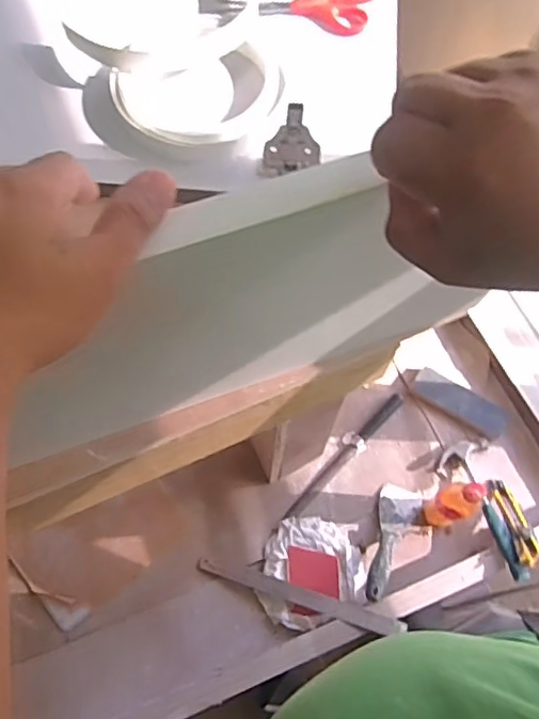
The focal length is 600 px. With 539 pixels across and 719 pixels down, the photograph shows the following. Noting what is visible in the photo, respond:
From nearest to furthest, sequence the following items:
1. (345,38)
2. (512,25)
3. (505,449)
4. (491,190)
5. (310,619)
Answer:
1. (491,190)
2. (345,38)
3. (310,619)
4. (505,449)
5. (512,25)

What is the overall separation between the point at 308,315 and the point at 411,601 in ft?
2.05

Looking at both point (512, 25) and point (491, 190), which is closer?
point (491, 190)

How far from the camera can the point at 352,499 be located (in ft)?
3.37

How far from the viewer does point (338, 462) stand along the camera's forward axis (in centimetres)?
105.1

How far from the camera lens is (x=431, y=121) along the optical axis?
0.821 ft

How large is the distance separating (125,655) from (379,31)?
3.025 ft

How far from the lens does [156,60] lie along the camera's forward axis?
25.33 inches

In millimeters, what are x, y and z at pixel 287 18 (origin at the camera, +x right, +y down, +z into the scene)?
(18, -363, 673)

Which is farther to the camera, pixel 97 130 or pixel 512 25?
pixel 512 25

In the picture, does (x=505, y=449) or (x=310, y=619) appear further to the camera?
(x=505, y=449)

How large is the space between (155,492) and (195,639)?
9.74 inches

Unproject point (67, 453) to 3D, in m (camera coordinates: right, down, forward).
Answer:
(-0.170, 0.080, 0.493)

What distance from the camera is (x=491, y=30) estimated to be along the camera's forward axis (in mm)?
1436

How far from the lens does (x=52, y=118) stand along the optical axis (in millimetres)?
633

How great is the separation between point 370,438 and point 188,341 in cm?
63.4

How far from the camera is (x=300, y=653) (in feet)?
2.92

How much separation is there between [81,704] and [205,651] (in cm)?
20.1

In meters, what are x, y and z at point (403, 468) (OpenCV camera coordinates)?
(0.234, 0.193, 1.050)

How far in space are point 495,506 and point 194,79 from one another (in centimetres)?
78.0

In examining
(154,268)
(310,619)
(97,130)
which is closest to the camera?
(154,268)

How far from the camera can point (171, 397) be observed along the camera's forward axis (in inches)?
20.27

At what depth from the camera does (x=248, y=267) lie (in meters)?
0.50
